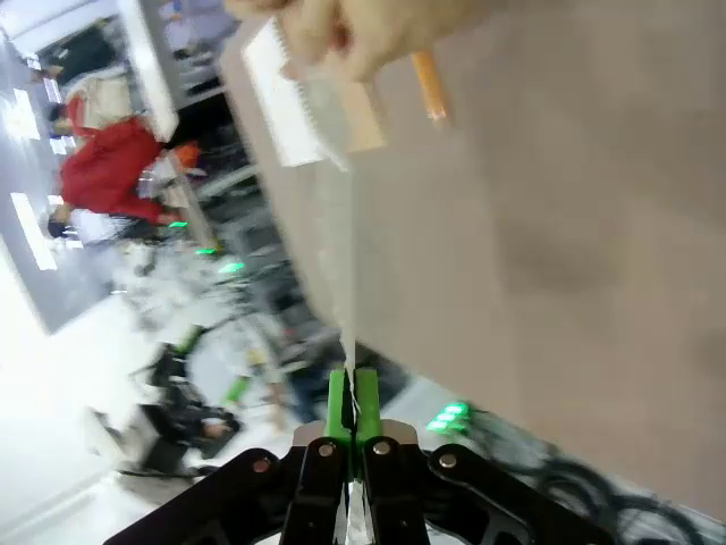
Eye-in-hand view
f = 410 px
Measure the spot at (x=165, y=414) to the spot at (x=110, y=84), straight line. Use m. Around 3.45 metres.
Distance of the spot at (x=632, y=459) from the lens, in m? Around 0.31 metres.
farther from camera: the spot at (x=16, y=202) or the spot at (x=165, y=414)? The spot at (x=16, y=202).
Depth to the spot at (x=110, y=84), please. Use m. Around 2.70 metres.
What depth would a depth sensor at the camera report for the spot at (x=237, y=93), in m? Around 0.68 metres.
